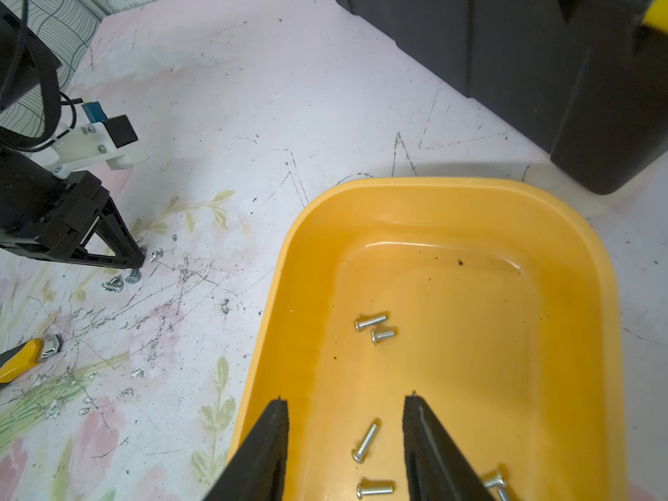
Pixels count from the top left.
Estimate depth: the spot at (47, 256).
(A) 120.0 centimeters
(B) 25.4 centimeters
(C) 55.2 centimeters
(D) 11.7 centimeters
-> B
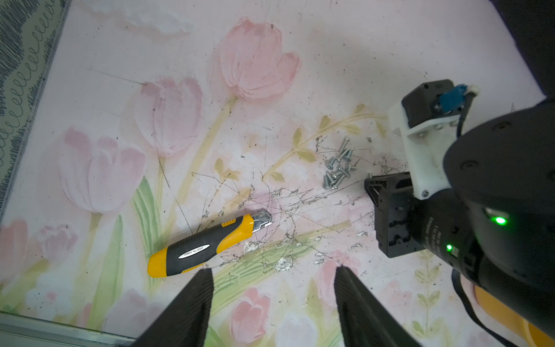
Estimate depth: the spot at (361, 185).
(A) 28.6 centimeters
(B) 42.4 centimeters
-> A
